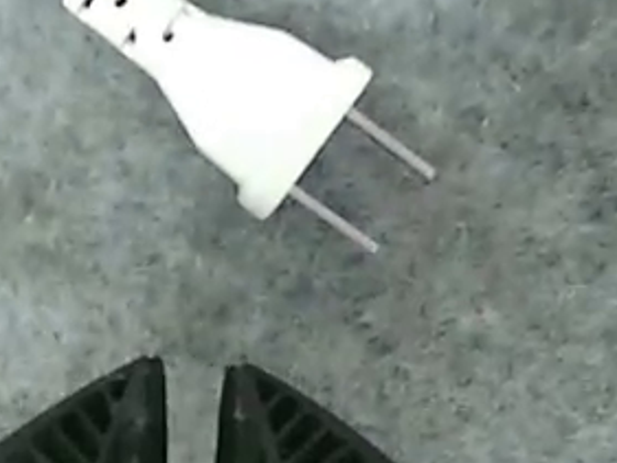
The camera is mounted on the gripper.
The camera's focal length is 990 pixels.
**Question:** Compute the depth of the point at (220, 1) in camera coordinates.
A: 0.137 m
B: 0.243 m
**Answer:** A

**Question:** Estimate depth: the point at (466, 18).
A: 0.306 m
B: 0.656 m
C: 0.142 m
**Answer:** C

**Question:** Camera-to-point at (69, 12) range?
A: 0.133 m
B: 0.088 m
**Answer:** A

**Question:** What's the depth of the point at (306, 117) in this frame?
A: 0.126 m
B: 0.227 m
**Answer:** A

